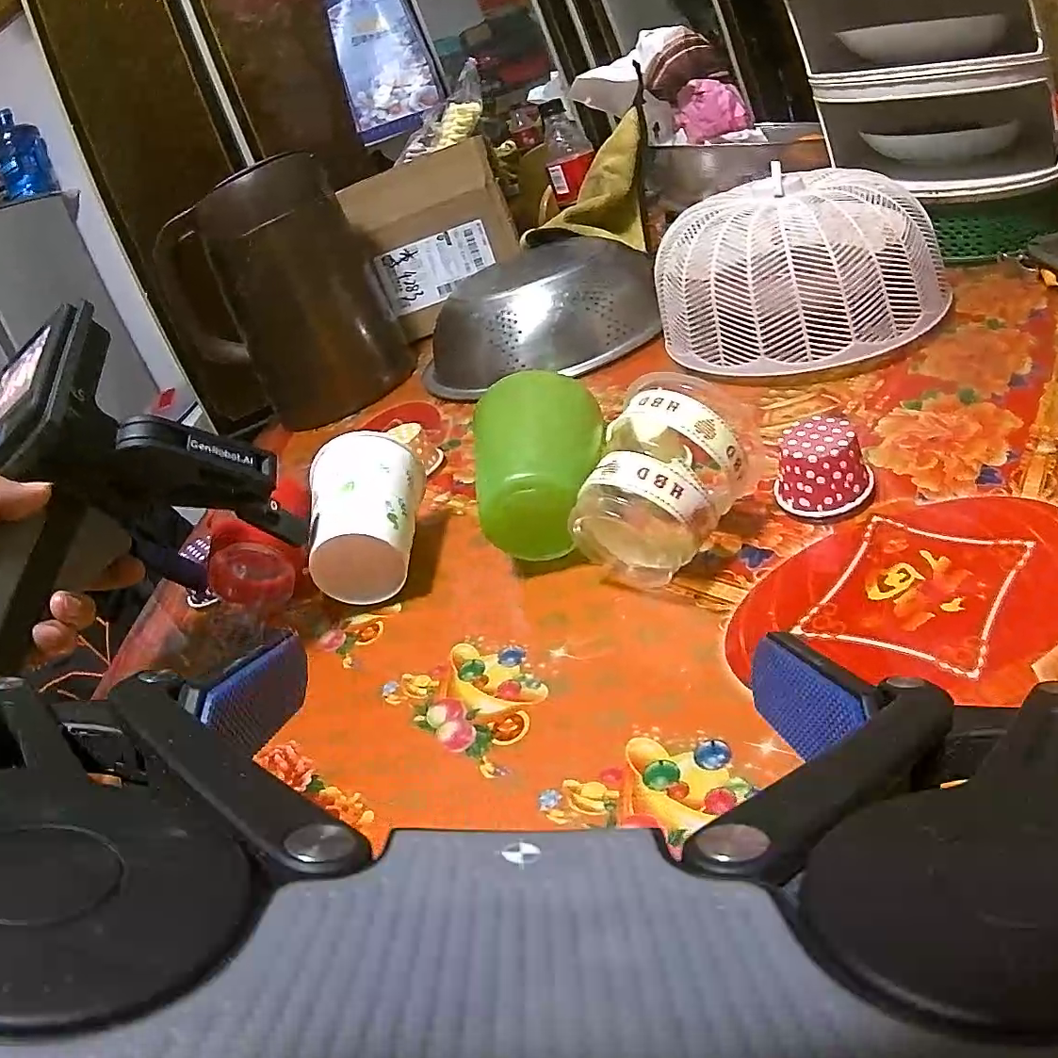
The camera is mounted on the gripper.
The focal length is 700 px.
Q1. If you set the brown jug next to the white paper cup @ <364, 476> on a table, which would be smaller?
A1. The white paper cup.

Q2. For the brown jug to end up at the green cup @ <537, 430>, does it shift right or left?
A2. Right.

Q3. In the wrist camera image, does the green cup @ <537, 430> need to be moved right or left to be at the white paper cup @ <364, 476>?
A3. Left.

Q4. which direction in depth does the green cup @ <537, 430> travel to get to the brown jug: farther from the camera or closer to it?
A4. Farther.

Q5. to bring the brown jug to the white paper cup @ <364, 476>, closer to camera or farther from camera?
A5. Closer.

